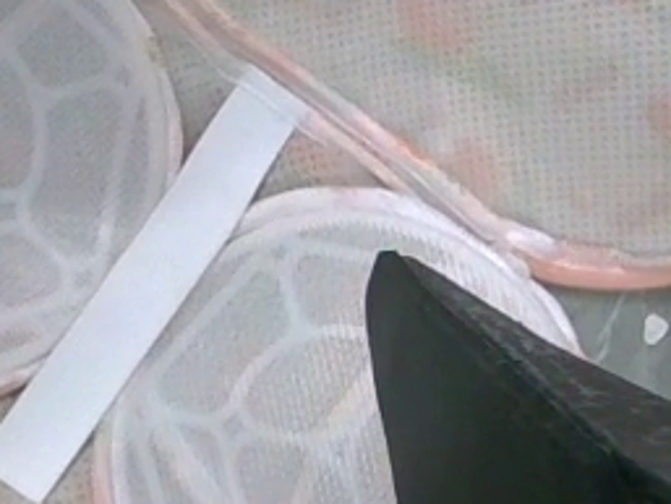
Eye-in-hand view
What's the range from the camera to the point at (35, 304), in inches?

approx. 12.6 inches

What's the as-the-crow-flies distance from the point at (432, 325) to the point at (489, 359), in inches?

approx. 0.7 inches

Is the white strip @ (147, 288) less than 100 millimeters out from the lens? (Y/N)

N

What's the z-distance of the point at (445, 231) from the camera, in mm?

approx. 353 millimeters

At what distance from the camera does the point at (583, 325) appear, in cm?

approx. 39.6 centimeters

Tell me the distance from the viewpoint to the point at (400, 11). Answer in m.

approx. 0.370 meters

